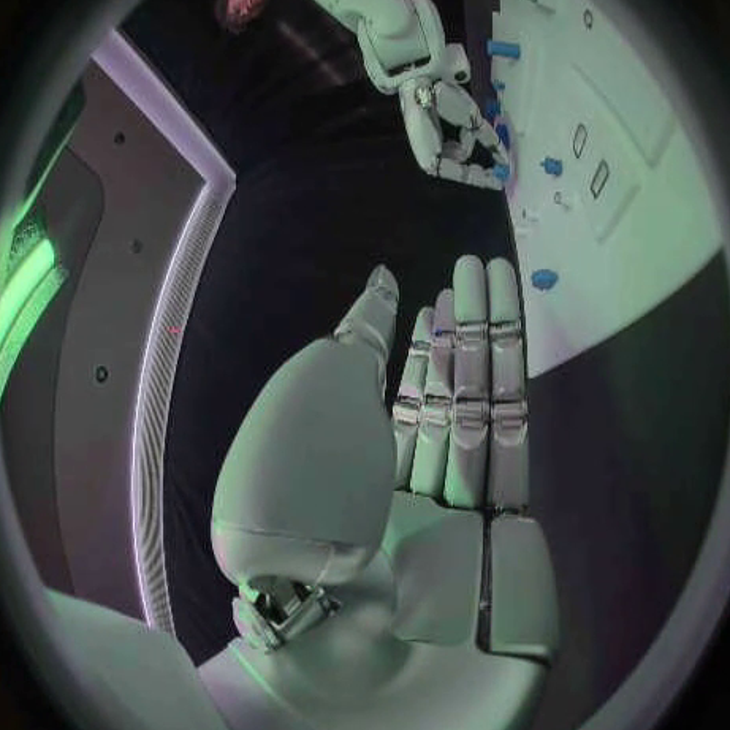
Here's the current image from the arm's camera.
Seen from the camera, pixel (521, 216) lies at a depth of 231mm.
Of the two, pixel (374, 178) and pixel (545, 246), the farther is pixel (374, 178).
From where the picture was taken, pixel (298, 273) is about 852mm away.
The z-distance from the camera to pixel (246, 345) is 834mm.
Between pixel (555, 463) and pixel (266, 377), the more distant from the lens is pixel (266, 377).
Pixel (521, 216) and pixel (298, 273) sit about 815mm from each other.
